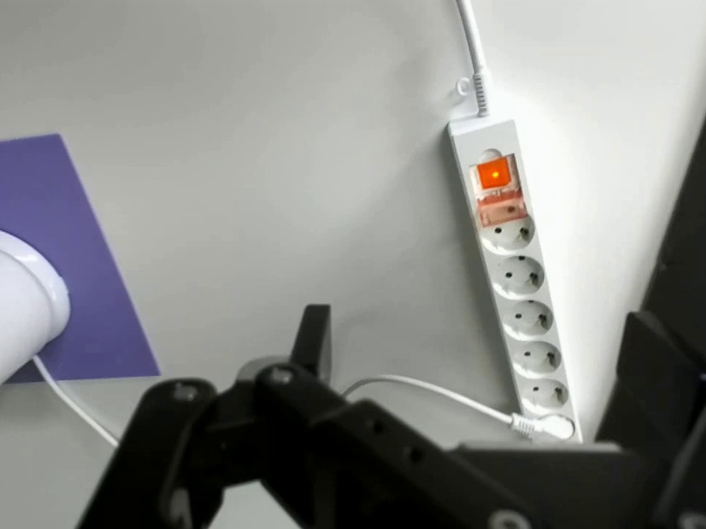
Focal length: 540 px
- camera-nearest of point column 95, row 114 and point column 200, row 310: point column 95, row 114
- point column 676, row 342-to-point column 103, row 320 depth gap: 41.5 centimeters
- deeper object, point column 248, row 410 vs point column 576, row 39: point column 576, row 39
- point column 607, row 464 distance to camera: 9.0 centimeters
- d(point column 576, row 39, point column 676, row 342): 30.8 centimeters
